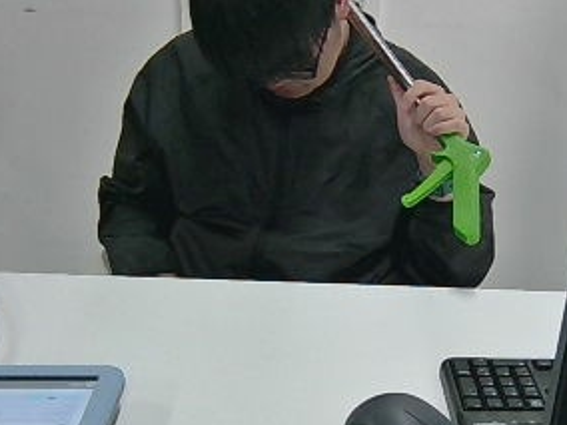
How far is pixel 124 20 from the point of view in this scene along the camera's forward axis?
223.5 centimetres

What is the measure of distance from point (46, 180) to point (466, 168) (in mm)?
1557

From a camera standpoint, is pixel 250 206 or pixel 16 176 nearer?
pixel 250 206

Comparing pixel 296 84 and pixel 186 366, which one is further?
pixel 296 84

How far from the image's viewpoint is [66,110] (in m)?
2.320

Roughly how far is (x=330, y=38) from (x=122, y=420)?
25.92 inches

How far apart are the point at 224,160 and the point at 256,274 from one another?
6.96 inches

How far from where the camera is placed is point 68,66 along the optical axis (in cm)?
228.1

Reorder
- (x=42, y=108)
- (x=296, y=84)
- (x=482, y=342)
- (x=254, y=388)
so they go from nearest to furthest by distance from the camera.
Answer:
(x=254, y=388)
(x=482, y=342)
(x=296, y=84)
(x=42, y=108)

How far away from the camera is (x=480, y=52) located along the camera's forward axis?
7.197 feet

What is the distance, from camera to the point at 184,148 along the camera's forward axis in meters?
1.378

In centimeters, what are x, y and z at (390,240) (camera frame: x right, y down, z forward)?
(15.4, 4.0, 132.7)

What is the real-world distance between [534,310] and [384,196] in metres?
0.368

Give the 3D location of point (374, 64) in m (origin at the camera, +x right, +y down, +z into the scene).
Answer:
(0.133, -0.215, 1.356)

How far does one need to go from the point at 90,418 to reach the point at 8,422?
0.220 feet

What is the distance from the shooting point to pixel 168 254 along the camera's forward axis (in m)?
1.366

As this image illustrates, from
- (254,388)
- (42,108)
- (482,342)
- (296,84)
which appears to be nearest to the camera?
(254,388)

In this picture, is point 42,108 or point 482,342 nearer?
point 482,342

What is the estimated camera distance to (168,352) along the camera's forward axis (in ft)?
3.072

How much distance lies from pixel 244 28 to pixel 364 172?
10.80 inches

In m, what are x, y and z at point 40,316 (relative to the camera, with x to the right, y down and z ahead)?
(-0.259, 0.112, 1.015)

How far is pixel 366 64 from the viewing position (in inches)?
53.17

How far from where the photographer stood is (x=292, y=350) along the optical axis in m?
0.938
